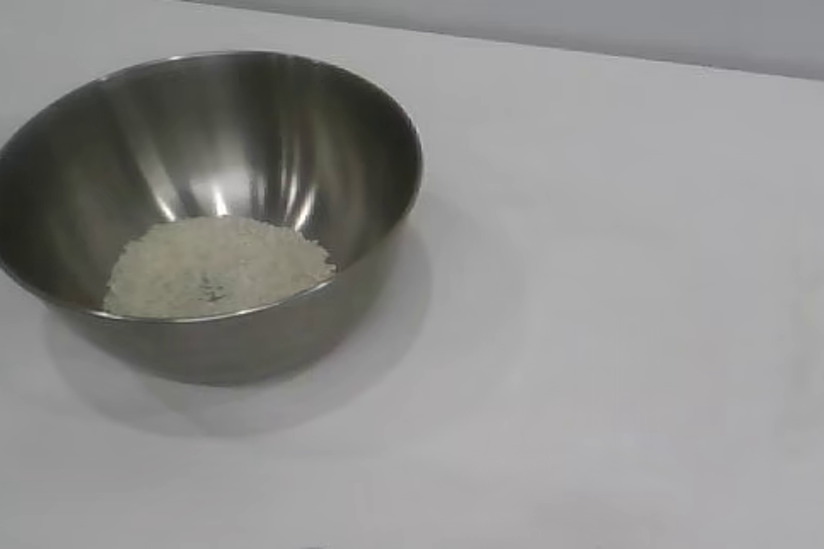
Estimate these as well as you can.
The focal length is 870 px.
Compared to 33 centimeters, is the bowl wider? (Y/N) N.
Report the depth value at the bowl. Around 39.7 centimeters.
